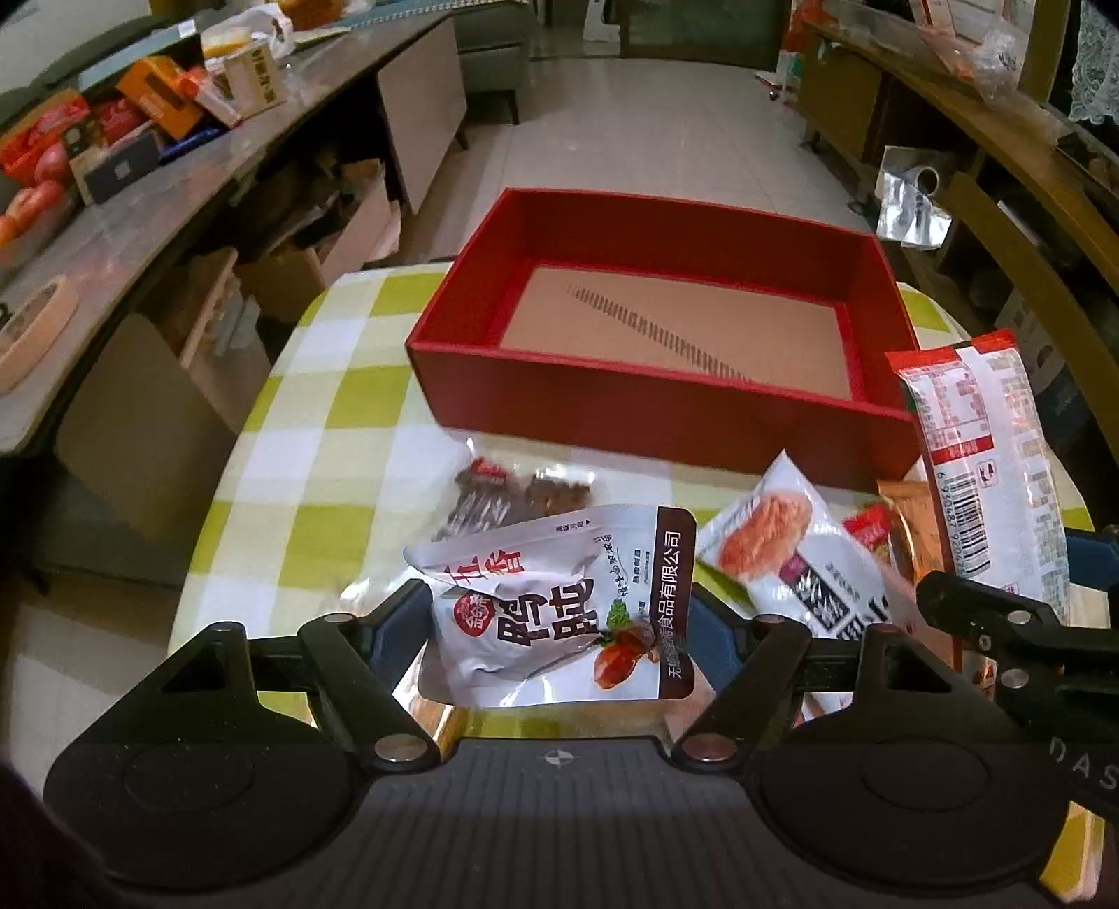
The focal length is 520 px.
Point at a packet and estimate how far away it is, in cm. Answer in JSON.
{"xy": [585, 594], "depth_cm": 13.7}
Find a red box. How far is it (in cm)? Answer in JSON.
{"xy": [705, 414], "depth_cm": 24.9}
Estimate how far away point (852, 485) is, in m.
0.27
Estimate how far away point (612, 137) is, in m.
1.14
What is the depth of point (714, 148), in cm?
110.1
